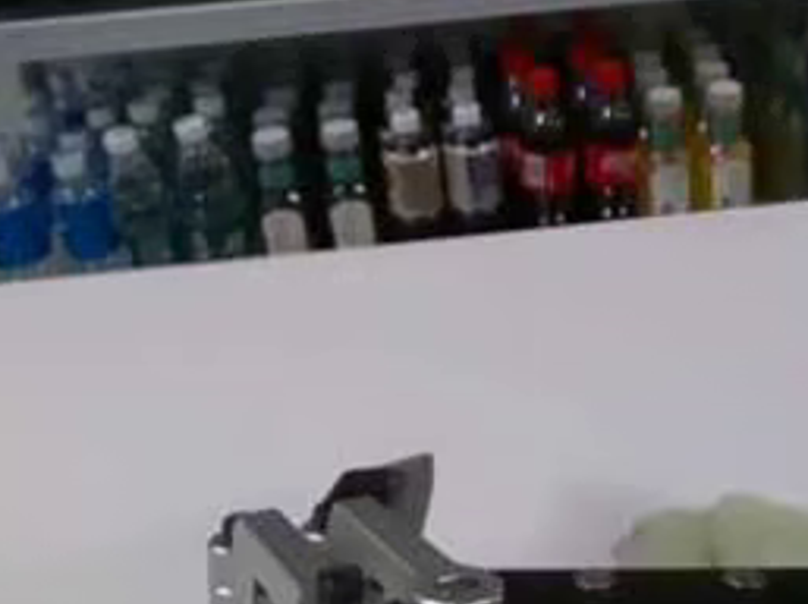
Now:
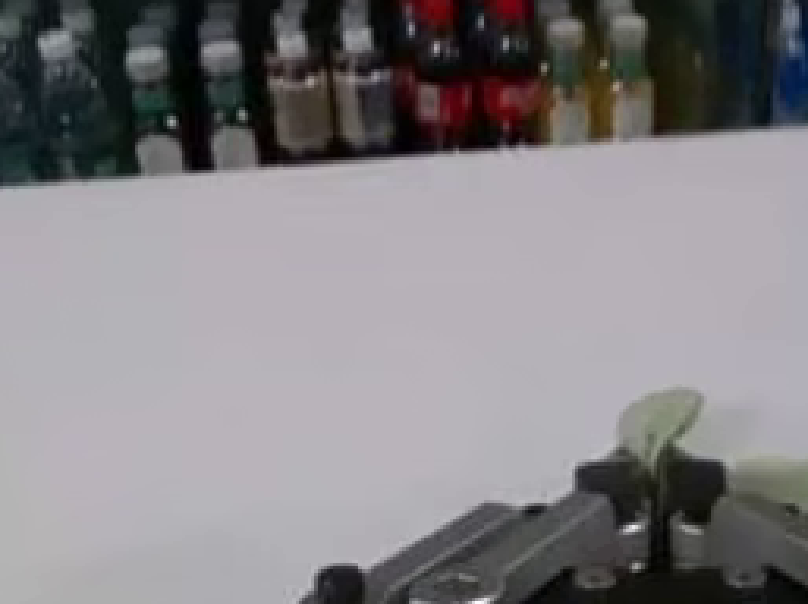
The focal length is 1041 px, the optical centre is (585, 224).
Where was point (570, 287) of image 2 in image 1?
[685, 343]
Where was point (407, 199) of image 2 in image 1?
[532, 266]
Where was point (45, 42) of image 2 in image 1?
[181, 126]
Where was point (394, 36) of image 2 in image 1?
[500, 108]
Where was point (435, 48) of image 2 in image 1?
[539, 119]
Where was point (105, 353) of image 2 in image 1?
[277, 408]
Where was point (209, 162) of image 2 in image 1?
[328, 233]
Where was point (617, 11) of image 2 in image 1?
[713, 76]
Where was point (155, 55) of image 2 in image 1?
[279, 134]
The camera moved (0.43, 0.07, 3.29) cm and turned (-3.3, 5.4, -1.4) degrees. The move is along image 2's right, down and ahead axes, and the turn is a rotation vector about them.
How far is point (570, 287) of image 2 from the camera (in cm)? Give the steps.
In image 1: (685, 343)
Lens distortion: small
With the camera's turn undone = (685, 343) rotated by (3.3, -5.4, 1.4) degrees = (584, 283)
Shift in x = 584 - 570 = 14 px
Pixels from centre = 584 - 585 = -1 px
Depth = (focal length * move right - pixels from centre * move ahead) / shift = (1041 * 0.43 - (-1) * 3.29) / 14 = (447.63 - (-3.29)) / 14 = 450.92 / 14 = 32.2 cm
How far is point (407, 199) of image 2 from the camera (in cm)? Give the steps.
In image 1: (532, 266)
Lens distortion: small
With the camera's turn undone = (532, 266) rotated by (3.3, -5.4, 1.4) degrees = (433, 204)
Shift in x = 433 - 407 = 26 px
Pixels from centre = 433 - 585 = -152 px
Depth = (focal length * move right - pixels from centre * move ahead) / shift = (1041 * 0.43 - (-152) * 3.29) / 26 = (447.63 - (-500.08)) / 26 = 947.71 / 26 = 36.5 cm
